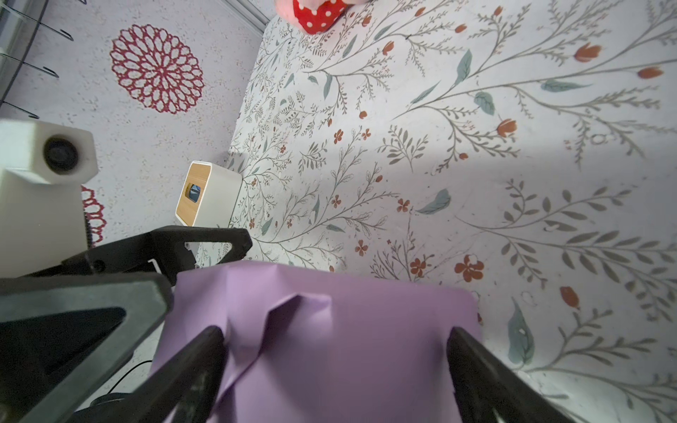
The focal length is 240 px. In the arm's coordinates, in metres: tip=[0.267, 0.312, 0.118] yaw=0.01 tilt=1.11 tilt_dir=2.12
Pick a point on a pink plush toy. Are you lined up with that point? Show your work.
Pink plush toy: at (313, 15)
Spot straight below the gripper: (334, 340)
Error right in the picture ~ -0.087 m
Error up in the picture ~ 0.367 m
Picture right, in the arm's axes = (cos(yaw), sin(yaw)) = (cos(0.01), sin(0.01)) = (1.000, 0.010)
Picture up, in the arm's axes = (-sin(yaw), cos(yaw)) = (-0.010, 1.000)
Move = error right * picture right + error up * picture up = -0.087 * (1.000, 0.010) + 0.367 * (-0.010, 1.000) = (-0.091, 0.366) m
Goal = tip + move = (0.267, 0.312) + (-0.091, 0.366) = (0.176, 0.678) m
Length of the move = sqrt((-0.091)**2 + 0.366**2) = 0.377 m
Lined up (within 0.02 m)? 0.377 >= 0.02, so no
